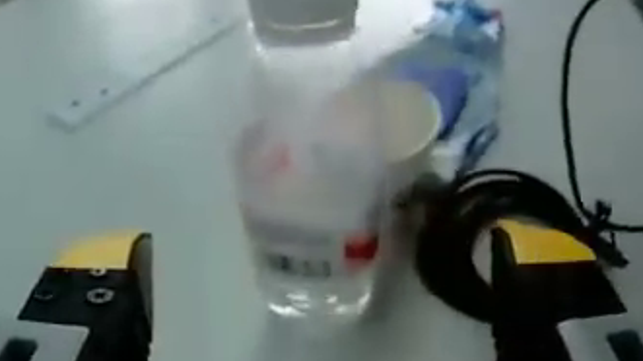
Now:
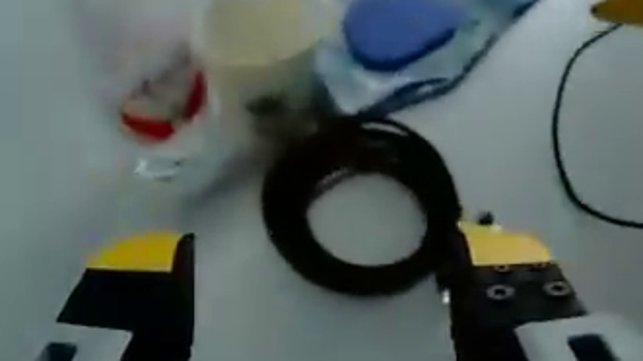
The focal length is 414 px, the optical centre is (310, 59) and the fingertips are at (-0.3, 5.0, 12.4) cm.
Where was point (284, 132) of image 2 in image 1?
[411, 222]
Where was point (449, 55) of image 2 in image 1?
[478, 106]
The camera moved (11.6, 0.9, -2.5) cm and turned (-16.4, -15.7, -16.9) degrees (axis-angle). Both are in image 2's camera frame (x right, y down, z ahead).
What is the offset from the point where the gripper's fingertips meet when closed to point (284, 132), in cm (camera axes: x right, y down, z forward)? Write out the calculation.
Same point in image 1: (411, 222)
Lens distortion: significant, but it mostly cancels in the depth
Corrected for the turn = (411, 222) rotated by (16.4, 15.7, 16.9) degrees = (490, 144)
Parallax in x = 490 - 284 = 206 px
Pixels from centre = 490 - 310 = 180 px
Depth = (focal length · move right - pixels from centre · move ahead) / parallax = (414 · 11.6 - 180 · (-2.5)) / 206 = (4802.4 - (-450)) / 206 = 5252.4 / 206 = 25.5 cm
Right of the camera = (x - centre x) · depth / focal length = (284 - 310) · 25.5 / 414 = -1.6 cm
Down from the camera = (y - centre y) · depth / focal length = (132 - 59) · 25.5 / 414 = 4.5 cm
Offset = (right, down, depth) - fingertips = (-1.6, 4.5, 25.5) - (-0.3, 5.0, 12.4) = (-1.3, -0.5, 13.1) cm
If I closed now, would that point be between the fingertips? no
